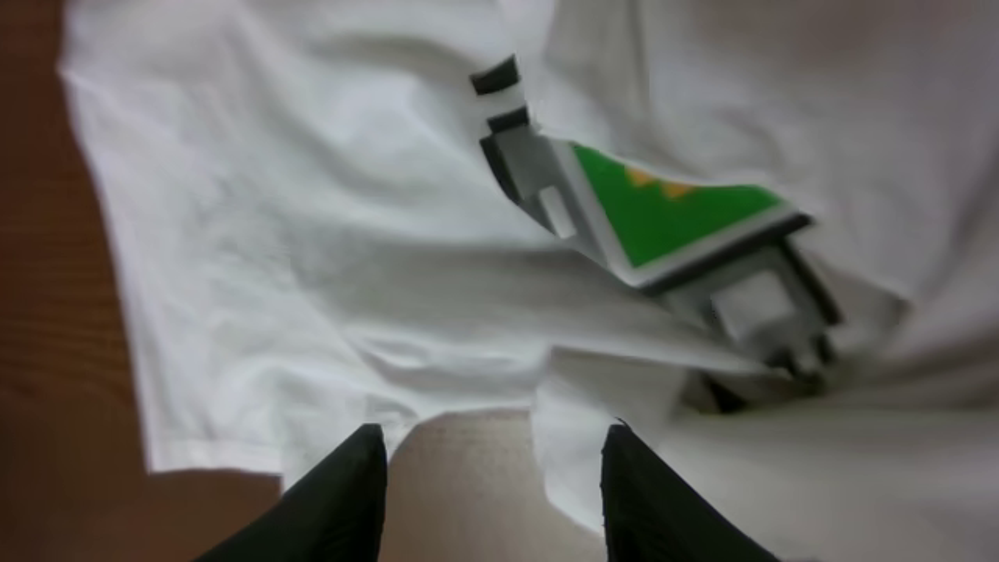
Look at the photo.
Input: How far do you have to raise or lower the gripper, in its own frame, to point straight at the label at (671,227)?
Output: 16 millimeters up
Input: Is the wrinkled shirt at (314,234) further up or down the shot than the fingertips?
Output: Up
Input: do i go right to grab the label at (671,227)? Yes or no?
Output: Yes
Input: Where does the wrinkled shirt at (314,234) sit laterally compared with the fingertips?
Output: 80 millimeters to the left
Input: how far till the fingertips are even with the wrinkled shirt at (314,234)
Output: 137 millimeters
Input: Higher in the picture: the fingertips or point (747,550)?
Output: The fingertips
